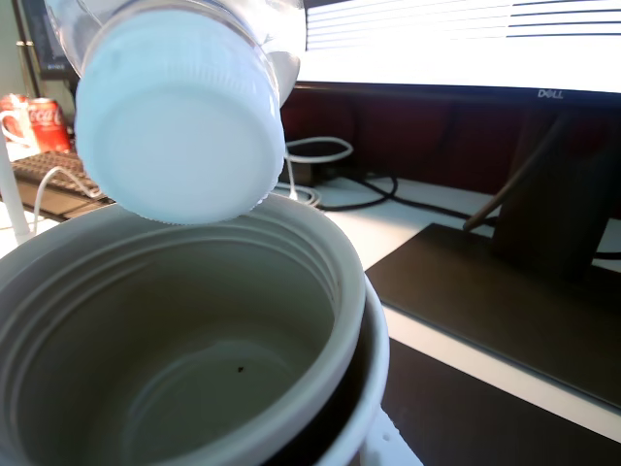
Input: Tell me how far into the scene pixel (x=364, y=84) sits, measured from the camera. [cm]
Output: 30.2 centimeters.
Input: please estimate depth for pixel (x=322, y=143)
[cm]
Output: 66.5 centimeters.
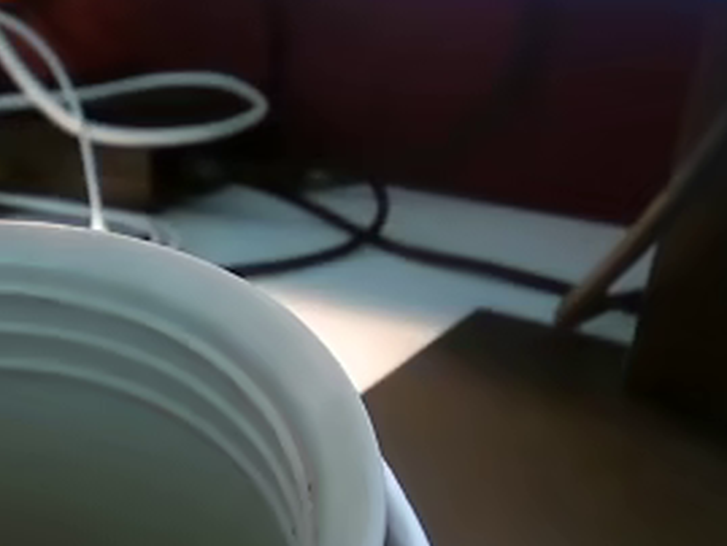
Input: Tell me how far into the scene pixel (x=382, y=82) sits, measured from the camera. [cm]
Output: 64.2 centimeters.
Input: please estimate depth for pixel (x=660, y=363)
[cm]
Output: 33.6 centimeters.
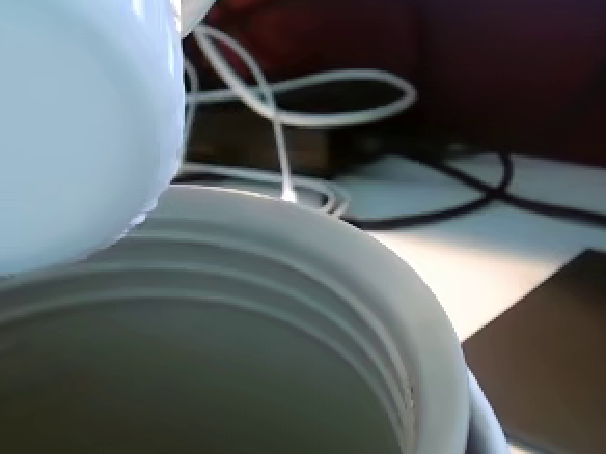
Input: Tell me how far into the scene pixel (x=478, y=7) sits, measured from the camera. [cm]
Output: 61.1 centimeters.
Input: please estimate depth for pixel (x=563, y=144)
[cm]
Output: 59.4 centimeters.
